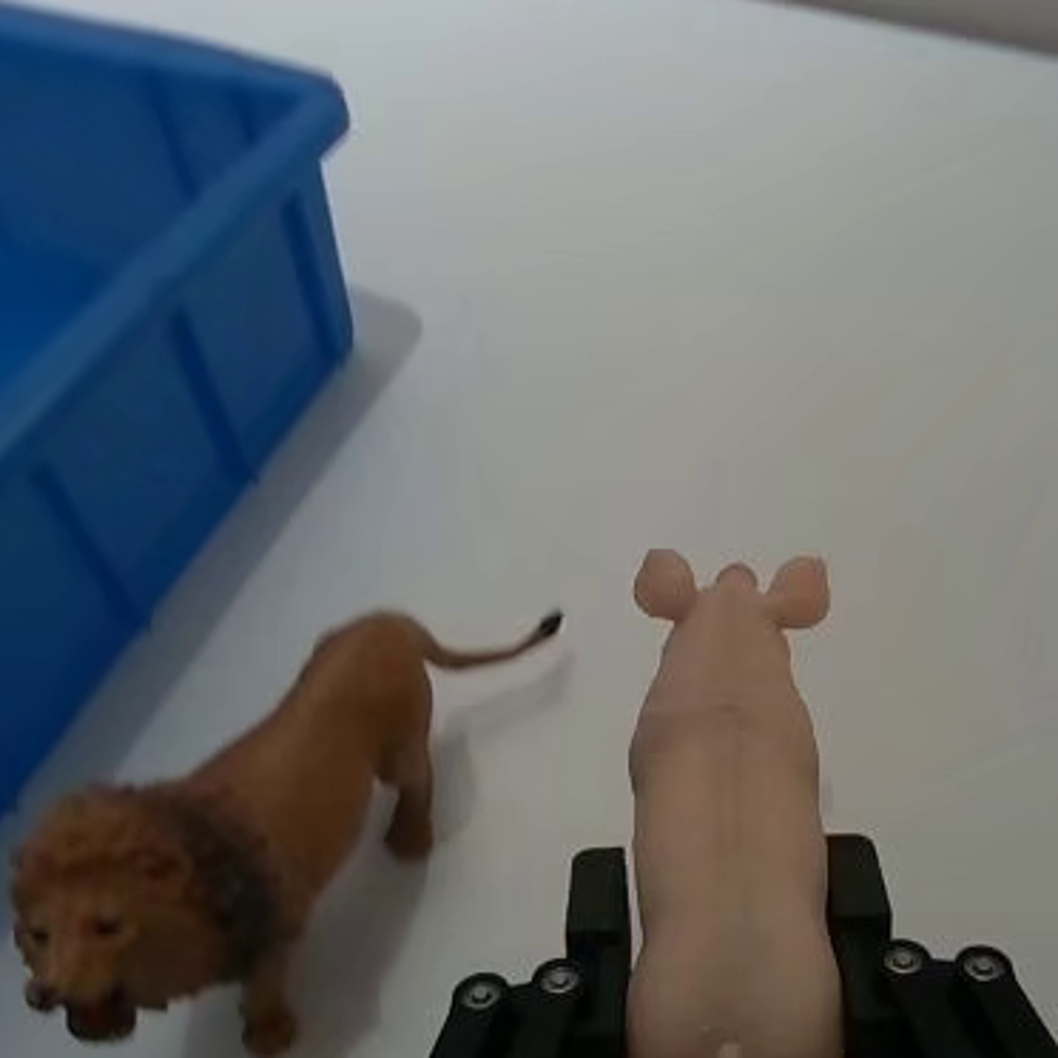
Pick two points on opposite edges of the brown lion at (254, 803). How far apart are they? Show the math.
Real size ≈ 8.1 cm
Edges: (87, 1040), (390, 613)
Size in the image = √((390 - 87)² + (1040 - 613)²) = 524 px
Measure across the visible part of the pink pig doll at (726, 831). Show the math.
Real size ≈ 2.7 cm
Edges: (632, 831), (823, 831)
Size in the image = 823 - 632 = 191 px
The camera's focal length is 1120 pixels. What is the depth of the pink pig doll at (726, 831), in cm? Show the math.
Distance from the camera = focal length × real size / size in the image = 1120 × 2.7 / 191 = 15.8 cm
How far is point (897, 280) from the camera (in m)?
0.342
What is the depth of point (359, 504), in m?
0.278
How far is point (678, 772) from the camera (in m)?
0.163
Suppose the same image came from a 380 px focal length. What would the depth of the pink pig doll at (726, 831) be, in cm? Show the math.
Distance from the camera = focal length × real size / size in the image = 380 × 2.7 / 191 = 5.4 cm
